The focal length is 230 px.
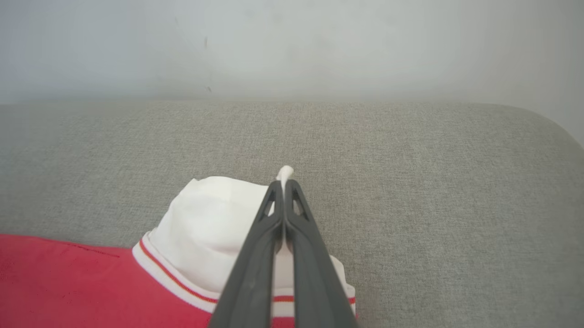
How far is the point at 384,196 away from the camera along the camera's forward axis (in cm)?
17.5

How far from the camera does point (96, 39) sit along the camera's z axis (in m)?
0.344

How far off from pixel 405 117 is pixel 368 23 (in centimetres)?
15.8

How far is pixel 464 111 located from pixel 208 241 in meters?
0.276

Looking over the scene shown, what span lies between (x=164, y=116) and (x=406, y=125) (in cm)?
25.9

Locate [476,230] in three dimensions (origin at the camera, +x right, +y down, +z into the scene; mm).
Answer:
(135, 36, 160)

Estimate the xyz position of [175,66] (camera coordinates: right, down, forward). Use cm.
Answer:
(-19.6, -19.4, 37.6)

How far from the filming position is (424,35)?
294 millimetres

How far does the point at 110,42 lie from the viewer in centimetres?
34.7

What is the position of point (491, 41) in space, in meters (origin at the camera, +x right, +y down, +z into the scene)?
(0.269, -0.189, 0.288)

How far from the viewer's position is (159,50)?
35.4cm

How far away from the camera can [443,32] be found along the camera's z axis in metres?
0.288

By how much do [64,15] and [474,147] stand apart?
0.568 m

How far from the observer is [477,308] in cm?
13.5

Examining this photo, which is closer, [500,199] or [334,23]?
[500,199]

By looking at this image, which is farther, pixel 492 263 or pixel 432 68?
pixel 432 68

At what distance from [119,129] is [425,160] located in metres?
0.311

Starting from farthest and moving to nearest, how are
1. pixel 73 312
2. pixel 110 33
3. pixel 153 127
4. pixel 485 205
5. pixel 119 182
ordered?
pixel 110 33, pixel 153 127, pixel 119 182, pixel 485 205, pixel 73 312

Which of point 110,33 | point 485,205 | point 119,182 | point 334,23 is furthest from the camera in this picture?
point 110,33

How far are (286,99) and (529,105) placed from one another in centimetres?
41.6

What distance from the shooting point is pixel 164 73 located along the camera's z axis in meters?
0.390

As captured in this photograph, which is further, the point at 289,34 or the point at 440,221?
the point at 289,34

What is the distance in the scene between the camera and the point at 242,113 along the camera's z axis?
9.58 inches
